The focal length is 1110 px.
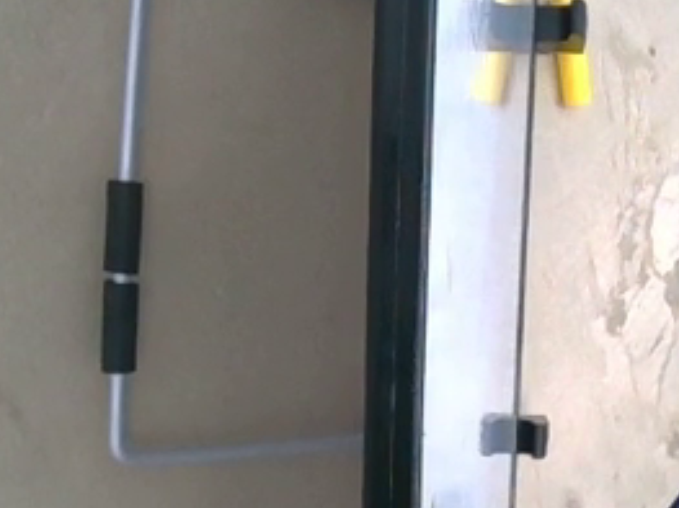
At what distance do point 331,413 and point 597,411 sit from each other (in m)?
0.143

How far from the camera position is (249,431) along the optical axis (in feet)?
1.195

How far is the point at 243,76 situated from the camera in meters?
0.353

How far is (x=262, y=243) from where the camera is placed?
361 mm

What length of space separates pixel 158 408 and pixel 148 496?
0.028 m

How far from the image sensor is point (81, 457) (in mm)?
331

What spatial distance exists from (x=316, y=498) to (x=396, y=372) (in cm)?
28.4

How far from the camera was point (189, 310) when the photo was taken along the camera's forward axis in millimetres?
348

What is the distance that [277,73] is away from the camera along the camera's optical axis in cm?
36.0

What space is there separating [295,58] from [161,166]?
0.058 metres

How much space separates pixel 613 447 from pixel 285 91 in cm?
22.3

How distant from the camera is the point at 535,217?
437 millimetres

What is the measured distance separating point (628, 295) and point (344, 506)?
164 millimetres

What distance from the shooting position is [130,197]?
1.087ft

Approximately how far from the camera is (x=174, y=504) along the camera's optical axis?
0.350m

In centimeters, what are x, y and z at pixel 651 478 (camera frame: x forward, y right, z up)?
(49.4, 14.5, -10.4)

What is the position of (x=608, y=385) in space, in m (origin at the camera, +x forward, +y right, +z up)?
(0.468, 0.117, -0.057)

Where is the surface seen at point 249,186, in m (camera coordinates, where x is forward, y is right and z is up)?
(0.357, -0.027, 0.020)
